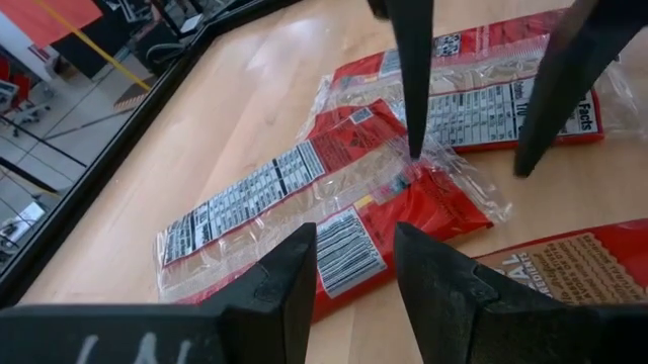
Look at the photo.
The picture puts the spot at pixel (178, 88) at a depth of 44.1 centimetres.
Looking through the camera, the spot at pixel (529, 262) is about 11.3 centimetres away.
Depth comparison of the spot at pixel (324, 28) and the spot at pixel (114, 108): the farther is the spot at pixel (114, 108).
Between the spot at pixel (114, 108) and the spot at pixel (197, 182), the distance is 392.8 centimetres.
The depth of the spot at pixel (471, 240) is 14.0 centimetres.
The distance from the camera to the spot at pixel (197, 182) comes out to 26.6 centimetres.
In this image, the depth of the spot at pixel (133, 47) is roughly 353.4 centimetres.
